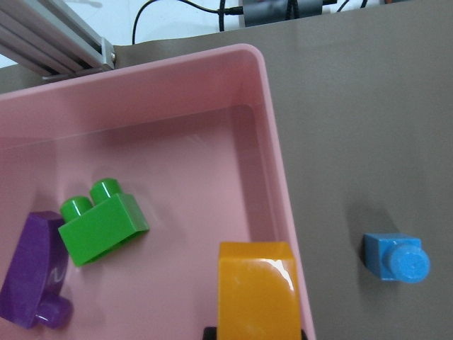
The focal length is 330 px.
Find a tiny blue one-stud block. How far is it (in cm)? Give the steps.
Position in the image: (396, 258)
Opposite edges: (362, 258), (429, 258)
Size in the image = 429 - 362 = 67 px
Real size: about 5.4 cm
Depth = focal length * real size / size in the image = 330 * 5.4 / 67 = 26.6 cm
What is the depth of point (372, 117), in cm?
29.6
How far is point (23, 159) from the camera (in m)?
0.330
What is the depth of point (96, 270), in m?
0.311
